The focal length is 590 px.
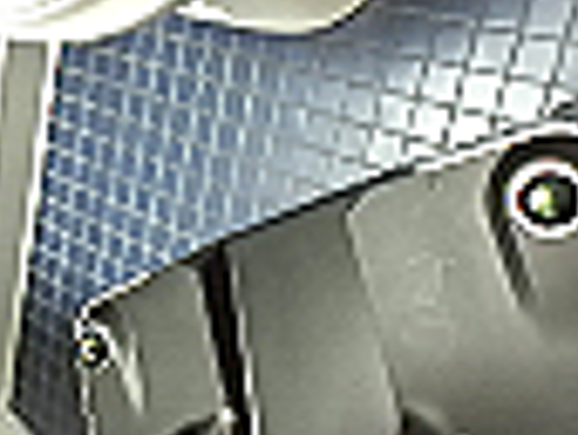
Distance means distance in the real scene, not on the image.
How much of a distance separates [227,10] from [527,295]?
46.0 cm

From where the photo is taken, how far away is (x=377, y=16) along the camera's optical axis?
2.576 ft

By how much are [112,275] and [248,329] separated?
54.3 cm

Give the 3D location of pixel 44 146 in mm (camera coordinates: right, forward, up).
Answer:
(-481, 1181, 142)

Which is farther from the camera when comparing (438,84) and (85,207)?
(85,207)

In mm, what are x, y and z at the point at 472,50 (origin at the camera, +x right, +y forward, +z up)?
(229, 723, 208)

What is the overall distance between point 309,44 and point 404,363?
50.5cm

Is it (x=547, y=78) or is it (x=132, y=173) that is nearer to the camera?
(x=547, y=78)

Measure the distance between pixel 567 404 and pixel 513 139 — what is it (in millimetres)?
203

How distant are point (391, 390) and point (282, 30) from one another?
1.693 ft

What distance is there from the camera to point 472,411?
1.573 feet

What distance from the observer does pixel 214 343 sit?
63.3 cm

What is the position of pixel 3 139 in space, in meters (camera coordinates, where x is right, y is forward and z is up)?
(-0.529, 1.114, 0.146)

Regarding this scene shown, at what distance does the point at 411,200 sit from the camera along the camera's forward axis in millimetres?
504

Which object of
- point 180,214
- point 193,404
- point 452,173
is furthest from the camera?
point 180,214

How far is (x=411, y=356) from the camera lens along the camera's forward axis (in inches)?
20.07

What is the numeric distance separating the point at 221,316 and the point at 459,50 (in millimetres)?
436

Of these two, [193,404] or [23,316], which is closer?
[193,404]

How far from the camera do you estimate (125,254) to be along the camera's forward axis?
1.09 m

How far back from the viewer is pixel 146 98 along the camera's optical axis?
3.341 ft

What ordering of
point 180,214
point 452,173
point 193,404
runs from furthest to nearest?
point 180,214 > point 193,404 > point 452,173

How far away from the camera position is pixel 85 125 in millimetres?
1108

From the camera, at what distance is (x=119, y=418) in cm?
71.4
